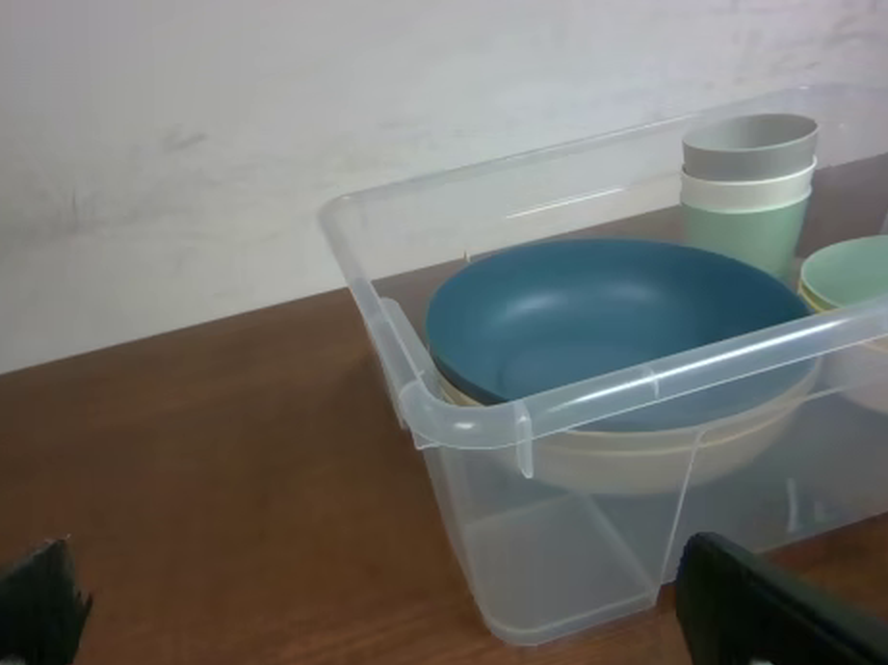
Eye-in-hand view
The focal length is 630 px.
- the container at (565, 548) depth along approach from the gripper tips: 4 in
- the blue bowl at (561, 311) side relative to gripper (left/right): right
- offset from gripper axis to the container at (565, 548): right: 3 in and down: 4 in
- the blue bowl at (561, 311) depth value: 16 in
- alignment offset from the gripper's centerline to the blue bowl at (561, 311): right: 5 in and down: 4 in
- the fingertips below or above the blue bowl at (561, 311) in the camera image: below
